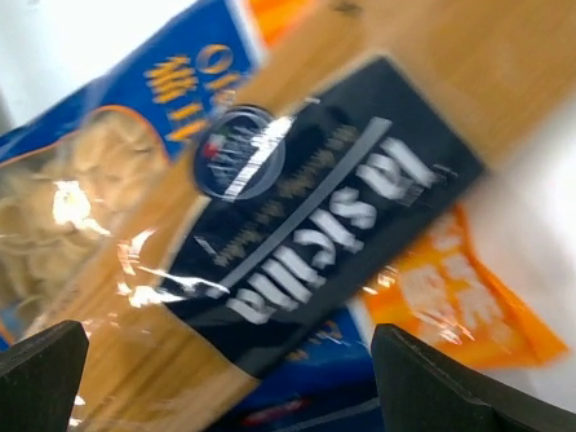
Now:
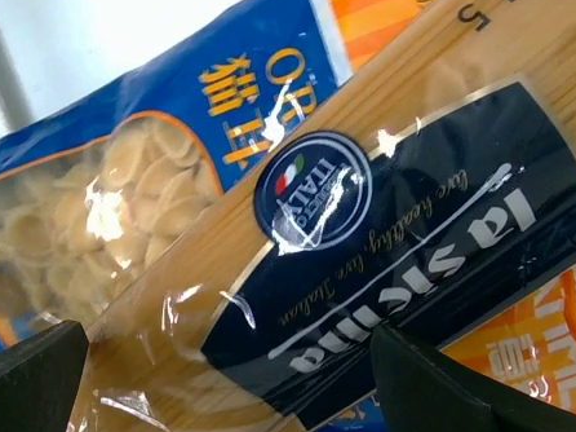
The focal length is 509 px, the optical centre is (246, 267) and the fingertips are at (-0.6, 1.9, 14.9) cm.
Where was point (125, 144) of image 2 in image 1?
[91, 135]
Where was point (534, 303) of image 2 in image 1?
[431, 237]
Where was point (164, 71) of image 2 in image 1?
[120, 74]
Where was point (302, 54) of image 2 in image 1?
[230, 48]
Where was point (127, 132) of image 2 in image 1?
[91, 125]
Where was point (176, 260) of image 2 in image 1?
[130, 222]
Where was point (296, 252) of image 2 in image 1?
[224, 203]
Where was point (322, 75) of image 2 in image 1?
[247, 63]
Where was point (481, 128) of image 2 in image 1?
[360, 93]
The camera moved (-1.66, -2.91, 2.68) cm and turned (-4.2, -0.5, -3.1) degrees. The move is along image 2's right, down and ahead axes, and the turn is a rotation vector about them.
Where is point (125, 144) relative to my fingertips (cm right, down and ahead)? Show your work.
In image 1: (91, 135)
Lens distortion: small
Without the rotation = (91, 135) rotated by (4.2, 0.5, 3.1) degrees = (101, 86)
Shift in y = 86 − 144 = -58 px
Pixels from centre = 86 − 267 = -181 px
Depth = (focal length × move down − pixels from centre × move ahead) / shift = (509 × (-2.91) − (-181) × 2.68) / (-58) = (-1481.19 − (-485.08)) / (-58) = -996.11 / (-58) = 17.2 cm
Right of the camera = (x − centre x) × depth / focal length = (125 − 246) × 17.2 / 509 = -4.1 cm
Down from the camera = (y − centre y) × depth / focal length = (144 − 267) × 17.2 / 509 = -4.2 cm
Offset = (right, down, depth) − fingertips = (-4.1, -4.2, 17.2) − (-0.6, 1.9, 14.9) = (-3.5, -6.1, 2.3) cm
Between the fingers? no
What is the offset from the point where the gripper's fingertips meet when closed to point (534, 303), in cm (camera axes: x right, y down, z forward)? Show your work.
In image 1: (431, 237)
Lens distortion: small
Without the rotation = (431, 237) rotated by (4.2, 0.5, 3.1) degrees = (440, 209)
Shift in x = 440 − 534 = -94 px
Pixels from centre = 440 − 246 = 194 px
Depth = (focal length × move right − pixels from centre × move ahead) / shift = (509 × (-1.66) − 194 × 2.68) / (-94) = (-844.94 − 519.92) / (-94) = -1364.86 / (-94) = 14.5 cm
Right of the camera = (x − centre x) × depth / focal length = (534 − 246) × 14.5 / 509 = 8.2 cm
Down from the camera = (y − centre y) × depth / focal length = (303 − 267) × 14.5 / 509 = 1.0 cm
Offset = (right, down, depth) − fingertips = (8.2, 1.0, 14.5) − (-0.6, 1.9, 14.9) = (8.8, -0.9, -0.4) cm
Between the fingers? no
